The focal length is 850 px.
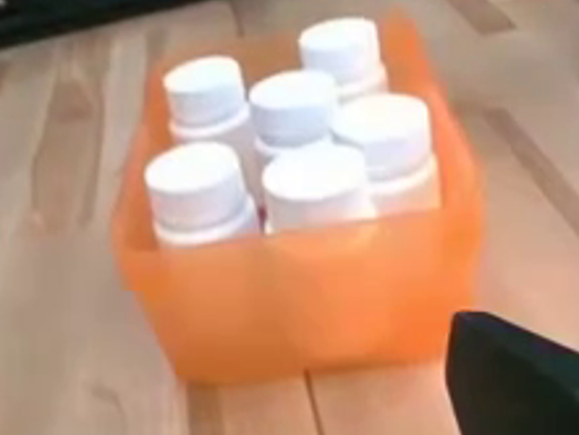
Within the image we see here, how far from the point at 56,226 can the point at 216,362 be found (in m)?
0.17

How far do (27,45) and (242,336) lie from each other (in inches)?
19.24

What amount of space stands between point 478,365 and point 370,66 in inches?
11.54

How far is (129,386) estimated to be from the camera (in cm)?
32.6

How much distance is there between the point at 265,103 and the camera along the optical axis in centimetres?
31.9

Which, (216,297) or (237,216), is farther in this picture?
(237,216)

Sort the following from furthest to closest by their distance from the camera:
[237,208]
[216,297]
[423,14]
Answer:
[423,14] → [237,208] → [216,297]

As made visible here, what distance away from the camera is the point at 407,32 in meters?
0.41

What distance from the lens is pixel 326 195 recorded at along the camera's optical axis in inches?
11.25

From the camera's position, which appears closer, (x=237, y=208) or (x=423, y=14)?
(x=237, y=208)

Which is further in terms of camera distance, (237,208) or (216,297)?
(237,208)

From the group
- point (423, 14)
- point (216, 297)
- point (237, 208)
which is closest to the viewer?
point (216, 297)

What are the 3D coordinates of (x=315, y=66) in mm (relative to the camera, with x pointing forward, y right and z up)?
(392, 10, 68)

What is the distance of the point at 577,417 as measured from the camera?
0.09m

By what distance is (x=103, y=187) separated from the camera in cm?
46.4

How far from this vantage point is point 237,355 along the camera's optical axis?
1.002 feet

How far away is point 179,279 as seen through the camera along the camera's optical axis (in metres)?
0.28

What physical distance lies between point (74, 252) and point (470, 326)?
0.33 metres

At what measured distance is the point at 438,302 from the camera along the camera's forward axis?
30.1 centimetres

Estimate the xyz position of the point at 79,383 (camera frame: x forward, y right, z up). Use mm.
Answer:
(331, -84, -66)

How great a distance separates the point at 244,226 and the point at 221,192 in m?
0.02

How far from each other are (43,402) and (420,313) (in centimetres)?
14.8

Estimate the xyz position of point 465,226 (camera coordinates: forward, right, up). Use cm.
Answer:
(28.8, 5.5, -0.3)
